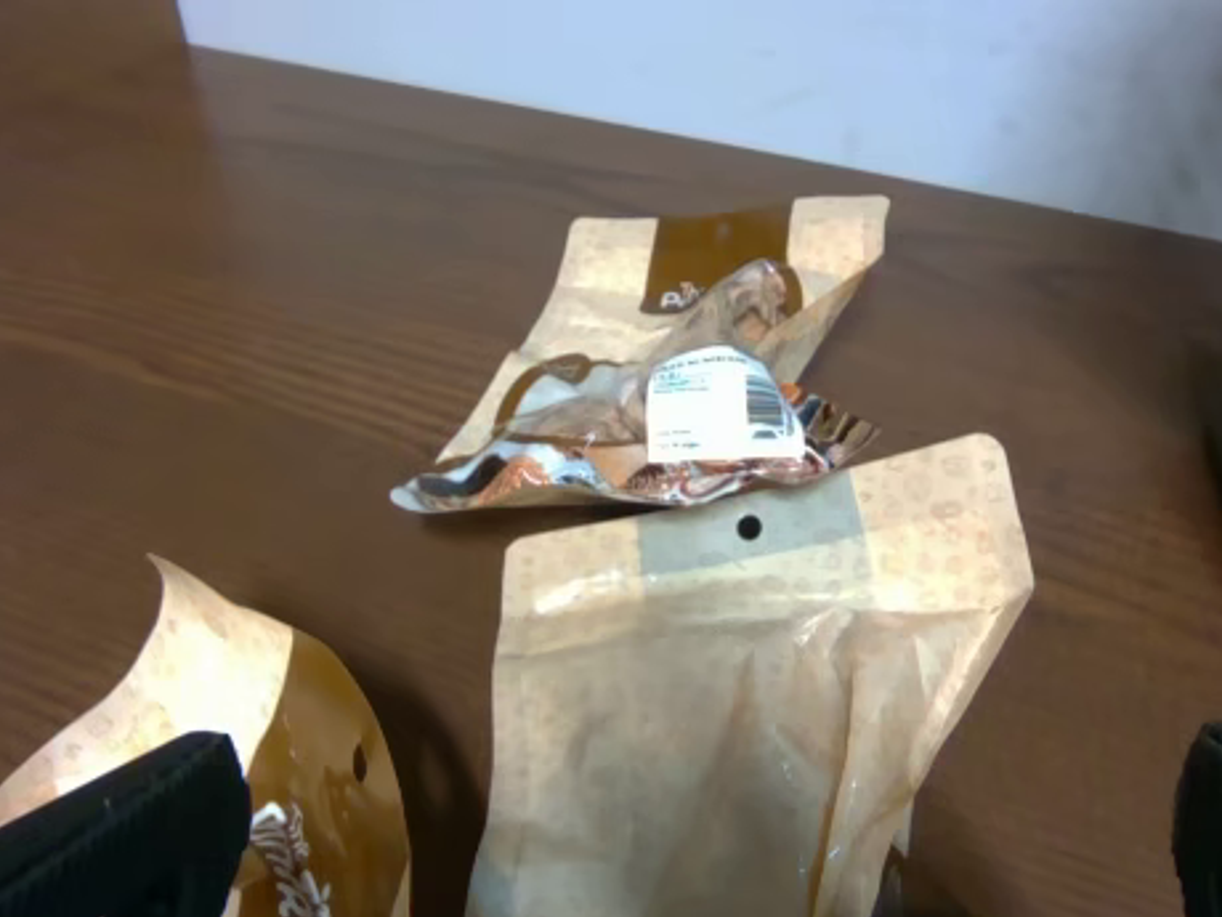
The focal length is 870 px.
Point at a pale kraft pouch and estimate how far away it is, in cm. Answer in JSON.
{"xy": [739, 673], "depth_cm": 20.8}
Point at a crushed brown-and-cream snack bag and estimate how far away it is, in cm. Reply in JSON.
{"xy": [644, 407], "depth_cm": 28.7}
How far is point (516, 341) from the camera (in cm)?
38.4
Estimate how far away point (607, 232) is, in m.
0.432
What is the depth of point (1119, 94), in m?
0.491
